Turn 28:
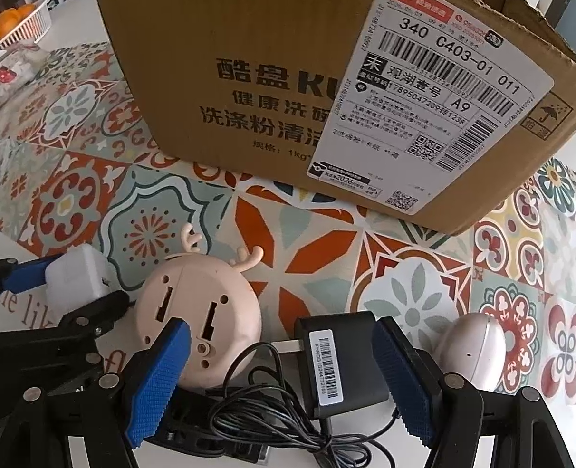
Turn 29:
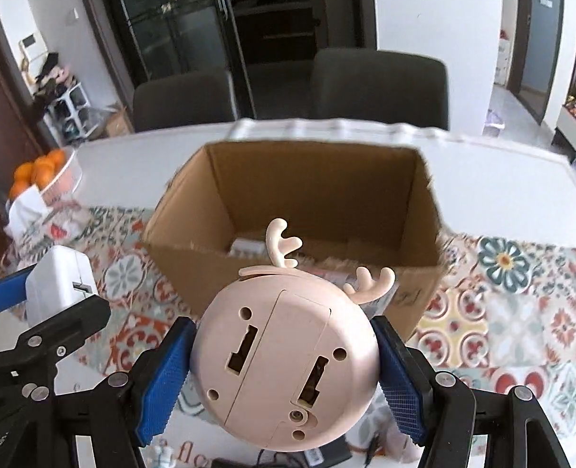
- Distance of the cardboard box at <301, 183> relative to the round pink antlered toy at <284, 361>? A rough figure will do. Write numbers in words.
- Two hundred fifty-one millimetres
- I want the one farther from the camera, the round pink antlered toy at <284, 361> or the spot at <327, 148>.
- The spot at <327, 148>
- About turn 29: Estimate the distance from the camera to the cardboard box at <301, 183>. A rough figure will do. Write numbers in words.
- Three hundred twenty-one millimetres
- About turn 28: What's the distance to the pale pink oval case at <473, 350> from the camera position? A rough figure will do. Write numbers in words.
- One hundred thirty-seven millimetres
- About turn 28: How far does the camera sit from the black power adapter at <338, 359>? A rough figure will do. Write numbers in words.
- One hundred thirty-two millimetres
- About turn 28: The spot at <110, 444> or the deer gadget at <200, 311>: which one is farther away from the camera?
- The deer gadget at <200, 311>
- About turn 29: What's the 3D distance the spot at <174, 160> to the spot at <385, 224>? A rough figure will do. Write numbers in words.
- Four hundred sixty-seven millimetres
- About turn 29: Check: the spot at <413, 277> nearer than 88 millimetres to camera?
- Nope
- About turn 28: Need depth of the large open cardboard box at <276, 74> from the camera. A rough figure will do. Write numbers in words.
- One hundred fourteen millimetres
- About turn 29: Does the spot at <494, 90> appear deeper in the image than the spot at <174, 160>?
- Yep
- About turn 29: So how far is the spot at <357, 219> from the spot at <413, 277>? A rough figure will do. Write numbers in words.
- One hundred seventy-seven millimetres
